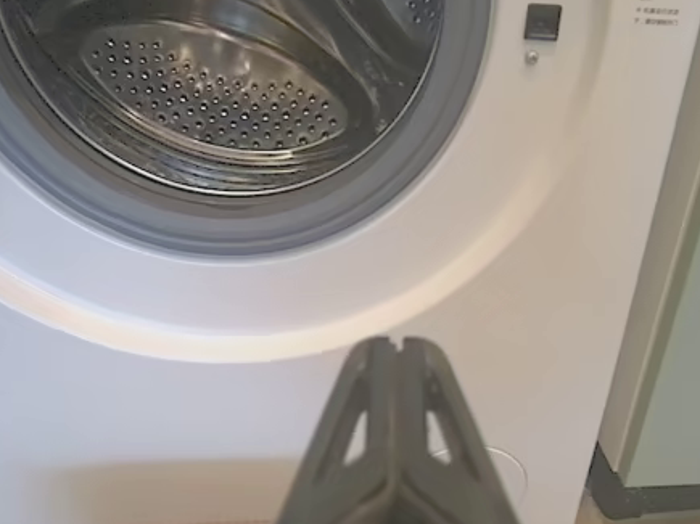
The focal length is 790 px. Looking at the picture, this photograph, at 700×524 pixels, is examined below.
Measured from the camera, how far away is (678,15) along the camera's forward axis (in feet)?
1.553

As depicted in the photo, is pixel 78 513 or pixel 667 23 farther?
pixel 78 513

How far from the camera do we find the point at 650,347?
620 mm

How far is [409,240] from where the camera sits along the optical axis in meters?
0.572

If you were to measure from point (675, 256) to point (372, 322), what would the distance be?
23.2 centimetres

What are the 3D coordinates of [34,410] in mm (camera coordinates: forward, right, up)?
(619, -236, -112)

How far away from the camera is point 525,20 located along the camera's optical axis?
1.617ft

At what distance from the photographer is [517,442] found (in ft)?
2.151

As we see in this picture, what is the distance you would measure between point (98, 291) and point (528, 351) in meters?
0.320

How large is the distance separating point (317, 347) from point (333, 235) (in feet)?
0.288

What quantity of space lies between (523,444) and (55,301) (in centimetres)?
38.2

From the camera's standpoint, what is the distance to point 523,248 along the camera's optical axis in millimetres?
556

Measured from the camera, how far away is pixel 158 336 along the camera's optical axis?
59.8 cm

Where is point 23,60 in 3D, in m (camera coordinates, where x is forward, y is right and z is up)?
(0.527, -0.208, 0.129)

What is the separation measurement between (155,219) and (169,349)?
0.101 metres

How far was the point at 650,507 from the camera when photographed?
0.744m

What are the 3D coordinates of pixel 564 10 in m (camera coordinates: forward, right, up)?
(0.489, 0.134, 0.158)

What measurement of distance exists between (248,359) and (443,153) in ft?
0.692

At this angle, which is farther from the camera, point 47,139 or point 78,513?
point 78,513

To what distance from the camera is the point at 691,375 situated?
0.632 metres
